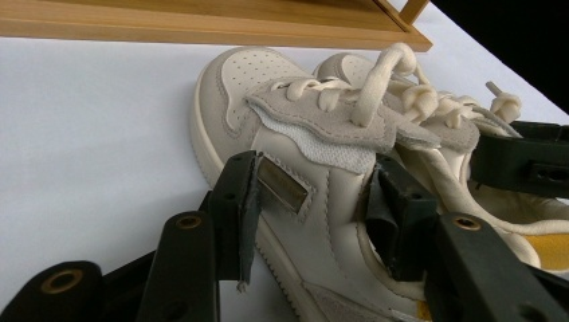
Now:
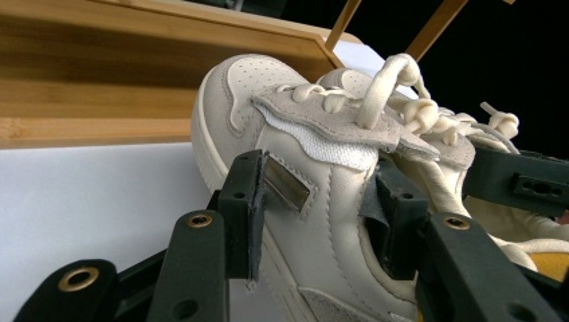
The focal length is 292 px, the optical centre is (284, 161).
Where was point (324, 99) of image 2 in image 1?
moved
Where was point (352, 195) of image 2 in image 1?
moved
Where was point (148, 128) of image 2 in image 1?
[133, 19]
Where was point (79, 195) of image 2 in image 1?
[41, 94]
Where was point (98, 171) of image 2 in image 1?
[68, 68]
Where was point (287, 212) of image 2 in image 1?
moved
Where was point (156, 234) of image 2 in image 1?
[153, 144]
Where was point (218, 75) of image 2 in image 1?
moved
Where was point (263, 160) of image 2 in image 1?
moved
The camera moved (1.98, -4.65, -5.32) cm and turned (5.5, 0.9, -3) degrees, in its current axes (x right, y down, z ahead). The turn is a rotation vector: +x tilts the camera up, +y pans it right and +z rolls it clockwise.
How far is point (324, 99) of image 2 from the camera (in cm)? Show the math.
Same point in image 1: it moved, so can't triangulate
Depth ≈ 11.2 cm
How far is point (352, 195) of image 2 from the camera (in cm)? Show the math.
Same point in image 1: it moved, so can't triangulate
Depth ≈ 8.8 cm
